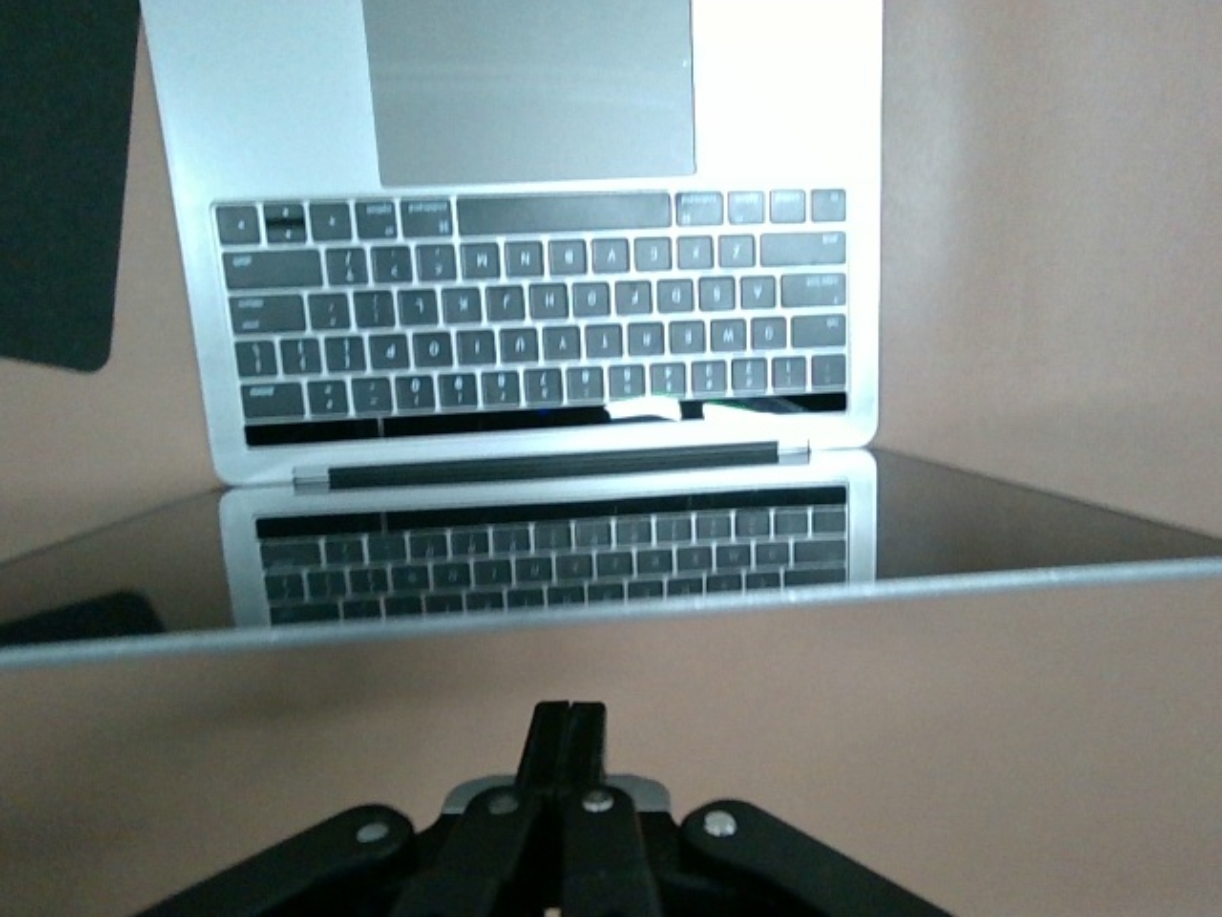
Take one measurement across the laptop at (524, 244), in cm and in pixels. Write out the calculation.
Real size: about 30.2 cm
Opposite edges: (182, 244), (877, 244)
Size in pixels = 877 - 182 = 695 px
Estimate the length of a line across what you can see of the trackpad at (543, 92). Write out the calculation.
Real size: about 13.4 cm
Opposite edges: (373, 92), (692, 92)
Size in pixels = 692 - 373 = 319 px
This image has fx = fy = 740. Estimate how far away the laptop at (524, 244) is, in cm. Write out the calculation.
Distance = focal length * real size / size in pixels = 740 * 30.2 / 695 = 32.2 cm
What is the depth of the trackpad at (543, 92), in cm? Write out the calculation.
Distance = focal length * real size / size in pixels = 740 * 13.4 / 319 = 31.1 cm
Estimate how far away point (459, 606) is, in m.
0.21
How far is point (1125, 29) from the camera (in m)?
0.33
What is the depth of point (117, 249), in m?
0.31
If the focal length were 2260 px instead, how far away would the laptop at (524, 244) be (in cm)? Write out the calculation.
Distance = focal length * real size / size in pixels = 2260 * 30.2 / 695 = 98.2 cm
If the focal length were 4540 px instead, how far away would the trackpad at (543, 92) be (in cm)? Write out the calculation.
Distance = focal length * real size / size in pixels = 4540 * 13.4 / 319 = 190.7 cm
